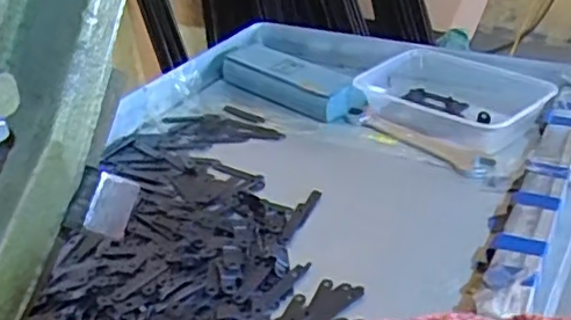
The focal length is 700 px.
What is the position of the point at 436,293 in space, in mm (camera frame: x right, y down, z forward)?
(98, 87, 461)

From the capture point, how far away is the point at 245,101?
2.346ft

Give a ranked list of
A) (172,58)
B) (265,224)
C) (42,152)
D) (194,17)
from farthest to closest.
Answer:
(194,17) → (172,58) → (265,224) → (42,152)

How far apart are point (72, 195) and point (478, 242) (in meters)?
0.357

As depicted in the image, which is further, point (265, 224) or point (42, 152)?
point (265, 224)

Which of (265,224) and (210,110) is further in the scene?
(210,110)

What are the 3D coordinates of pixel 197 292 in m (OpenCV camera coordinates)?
(-0.055, 0.084, 0.447)

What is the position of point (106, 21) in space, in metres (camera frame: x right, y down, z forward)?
(-0.055, -0.043, 0.215)

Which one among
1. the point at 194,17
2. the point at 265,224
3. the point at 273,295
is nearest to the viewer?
the point at 273,295

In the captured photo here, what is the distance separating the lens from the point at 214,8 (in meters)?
1.773

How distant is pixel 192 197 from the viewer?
1.849 feet

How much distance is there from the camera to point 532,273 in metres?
0.440

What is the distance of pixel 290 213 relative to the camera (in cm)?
53.6

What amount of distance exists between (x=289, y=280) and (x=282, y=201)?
0.098 m

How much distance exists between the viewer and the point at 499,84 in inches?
26.50

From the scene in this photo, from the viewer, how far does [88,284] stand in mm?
456

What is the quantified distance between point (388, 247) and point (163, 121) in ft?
0.943

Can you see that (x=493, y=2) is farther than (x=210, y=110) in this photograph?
Yes

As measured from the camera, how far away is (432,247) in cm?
50.3

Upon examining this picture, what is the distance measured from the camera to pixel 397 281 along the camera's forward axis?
1.542ft

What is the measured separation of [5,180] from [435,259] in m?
0.341

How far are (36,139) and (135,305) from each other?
0.820ft

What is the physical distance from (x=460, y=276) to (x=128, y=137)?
13.33 inches
